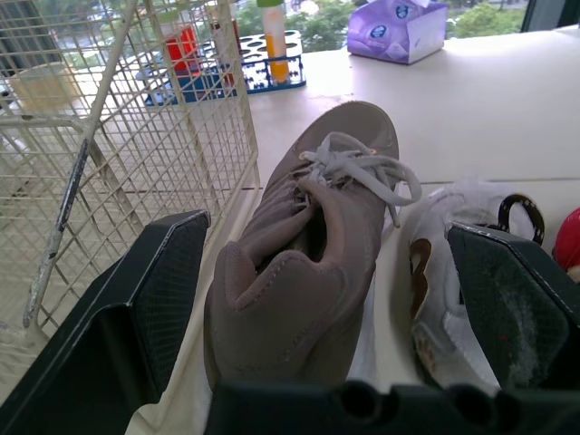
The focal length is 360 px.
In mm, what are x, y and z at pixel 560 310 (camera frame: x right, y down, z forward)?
(47, 17, 60)

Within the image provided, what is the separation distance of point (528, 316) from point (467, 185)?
0.561 ft

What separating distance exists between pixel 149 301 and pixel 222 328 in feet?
0.115

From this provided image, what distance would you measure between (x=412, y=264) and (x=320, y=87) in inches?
16.23

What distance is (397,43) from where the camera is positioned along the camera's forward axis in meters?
0.559

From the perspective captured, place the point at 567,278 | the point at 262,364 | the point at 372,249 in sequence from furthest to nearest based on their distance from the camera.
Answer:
the point at 372,249
the point at 262,364
the point at 567,278

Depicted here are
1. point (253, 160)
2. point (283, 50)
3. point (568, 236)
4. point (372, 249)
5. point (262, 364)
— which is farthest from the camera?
point (283, 50)

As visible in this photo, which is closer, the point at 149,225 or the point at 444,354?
the point at 149,225

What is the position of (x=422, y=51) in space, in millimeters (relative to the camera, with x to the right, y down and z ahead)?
(220, -265, 575)

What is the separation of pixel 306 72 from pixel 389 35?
0.466ft

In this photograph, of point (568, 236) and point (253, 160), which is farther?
point (253, 160)

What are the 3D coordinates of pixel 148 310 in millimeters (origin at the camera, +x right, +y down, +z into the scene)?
(-25, 17, 65)

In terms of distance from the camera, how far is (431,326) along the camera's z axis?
0.545 ft

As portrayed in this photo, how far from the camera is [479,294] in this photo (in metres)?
0.085

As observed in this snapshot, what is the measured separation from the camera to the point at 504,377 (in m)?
0.075

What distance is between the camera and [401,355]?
172 mm

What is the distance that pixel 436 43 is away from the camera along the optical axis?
1.922ft

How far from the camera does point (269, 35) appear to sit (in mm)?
530

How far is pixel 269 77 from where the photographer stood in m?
0.555

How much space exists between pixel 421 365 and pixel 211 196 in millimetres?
180

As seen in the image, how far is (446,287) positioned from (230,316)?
0.391 feet

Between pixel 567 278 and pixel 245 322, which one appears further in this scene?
pixel 245 322

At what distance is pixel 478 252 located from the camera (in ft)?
0.282
